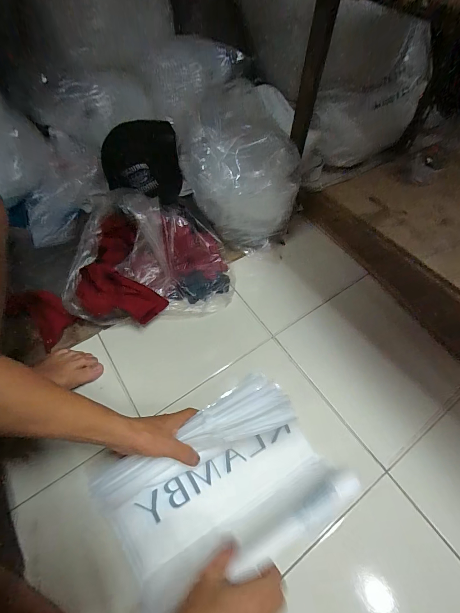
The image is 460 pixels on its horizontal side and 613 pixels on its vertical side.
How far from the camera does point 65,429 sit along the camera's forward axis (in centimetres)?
34.4

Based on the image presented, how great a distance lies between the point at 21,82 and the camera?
0.669 meters

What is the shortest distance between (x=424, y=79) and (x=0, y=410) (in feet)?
3.870

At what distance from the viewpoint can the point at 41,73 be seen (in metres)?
0.643

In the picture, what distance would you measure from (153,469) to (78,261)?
459 millimetres

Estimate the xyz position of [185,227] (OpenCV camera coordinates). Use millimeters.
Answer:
(-97, -173, 627)

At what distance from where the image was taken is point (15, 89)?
2.257ft

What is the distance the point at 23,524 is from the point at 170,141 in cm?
79.3

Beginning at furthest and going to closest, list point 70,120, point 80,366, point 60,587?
point 70,120
point 80,366
point 60,587

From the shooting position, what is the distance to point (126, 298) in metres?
0.571

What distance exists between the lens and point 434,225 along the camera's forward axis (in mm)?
759

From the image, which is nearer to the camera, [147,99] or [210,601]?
[210,601]

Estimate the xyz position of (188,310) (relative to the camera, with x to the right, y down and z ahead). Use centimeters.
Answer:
(-9.0, 0.8, 62.1)

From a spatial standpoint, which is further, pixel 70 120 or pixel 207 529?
pixel 70 120

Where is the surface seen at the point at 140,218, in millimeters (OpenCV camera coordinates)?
(-175, -172, 555)

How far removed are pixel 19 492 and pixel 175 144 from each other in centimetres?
75.3

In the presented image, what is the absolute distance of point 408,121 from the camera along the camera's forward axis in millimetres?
873

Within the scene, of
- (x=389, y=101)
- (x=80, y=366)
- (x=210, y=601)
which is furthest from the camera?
(x=389, y=101)

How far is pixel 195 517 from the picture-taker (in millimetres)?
429

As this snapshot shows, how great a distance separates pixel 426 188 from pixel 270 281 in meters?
0.563

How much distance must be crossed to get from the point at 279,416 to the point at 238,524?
181mm

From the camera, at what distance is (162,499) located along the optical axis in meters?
0.429

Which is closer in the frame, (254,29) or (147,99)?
(254,29)
